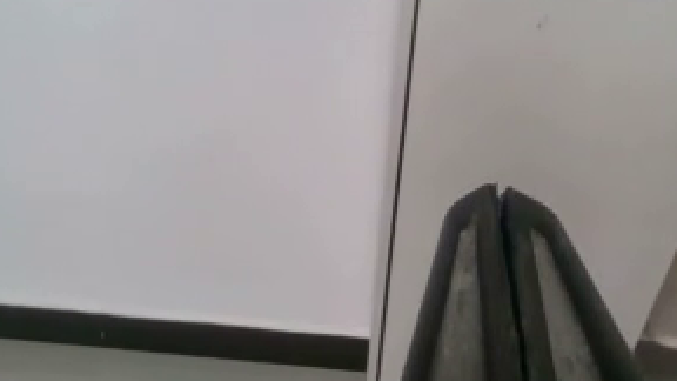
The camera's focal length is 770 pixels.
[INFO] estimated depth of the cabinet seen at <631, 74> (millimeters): 587
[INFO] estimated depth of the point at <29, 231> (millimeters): 1193
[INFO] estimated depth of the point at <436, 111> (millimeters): 615
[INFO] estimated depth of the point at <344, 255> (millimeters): 1154
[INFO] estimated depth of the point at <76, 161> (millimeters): 1103
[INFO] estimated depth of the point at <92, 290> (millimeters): 1255
